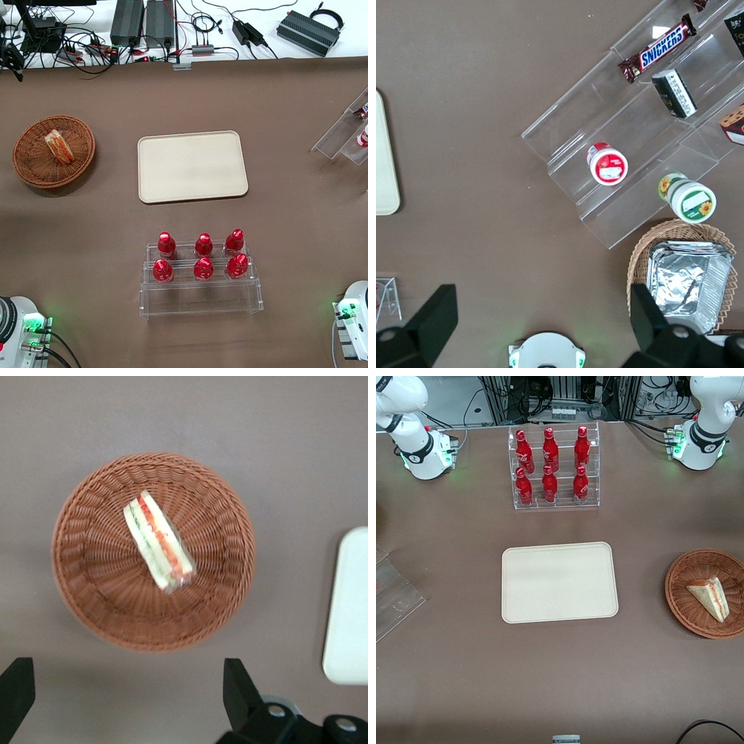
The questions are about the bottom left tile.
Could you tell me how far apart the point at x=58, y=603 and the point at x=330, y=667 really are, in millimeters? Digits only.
475

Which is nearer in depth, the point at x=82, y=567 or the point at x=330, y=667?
point at x=82, y=567

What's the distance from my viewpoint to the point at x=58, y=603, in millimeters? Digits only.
523

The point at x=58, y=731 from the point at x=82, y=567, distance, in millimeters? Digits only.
320

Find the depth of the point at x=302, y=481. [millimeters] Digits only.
513

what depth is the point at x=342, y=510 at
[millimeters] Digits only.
526

